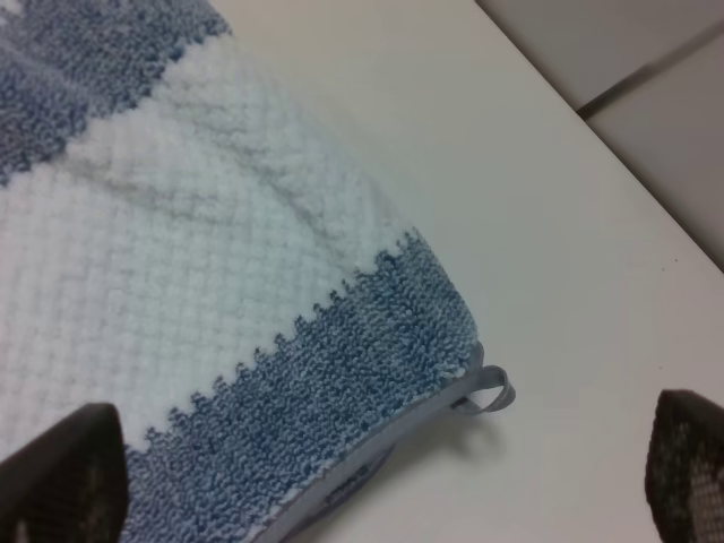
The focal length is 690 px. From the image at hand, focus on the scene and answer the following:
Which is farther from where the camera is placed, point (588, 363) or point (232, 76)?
point (588, 363)

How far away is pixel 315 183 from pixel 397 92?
0.088 metres

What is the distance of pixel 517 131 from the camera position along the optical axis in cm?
32.7

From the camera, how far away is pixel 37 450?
0.099m

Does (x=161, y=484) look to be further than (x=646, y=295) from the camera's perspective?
No

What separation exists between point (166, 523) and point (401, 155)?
0.174 meters

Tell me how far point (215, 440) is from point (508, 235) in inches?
6.39

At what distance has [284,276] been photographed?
0.799ft

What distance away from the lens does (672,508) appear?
0.117m

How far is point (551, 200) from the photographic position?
1.069 feet

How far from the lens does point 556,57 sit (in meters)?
0.330

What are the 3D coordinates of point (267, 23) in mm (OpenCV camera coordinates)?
(-41, -104, 292)

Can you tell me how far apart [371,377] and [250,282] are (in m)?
0.054

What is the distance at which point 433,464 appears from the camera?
0.279 meters

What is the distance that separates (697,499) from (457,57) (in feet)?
0.825

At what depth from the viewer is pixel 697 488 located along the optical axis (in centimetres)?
11.2

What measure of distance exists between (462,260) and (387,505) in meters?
0.107

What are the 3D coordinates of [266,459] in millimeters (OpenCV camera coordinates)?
(-32, 61, 224)

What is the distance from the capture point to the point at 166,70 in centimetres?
24.3

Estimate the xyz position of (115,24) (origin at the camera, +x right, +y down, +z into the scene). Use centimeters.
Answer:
(-8.6, -8.5, 24.0)

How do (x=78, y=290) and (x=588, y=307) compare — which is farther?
(x=588, y=307)
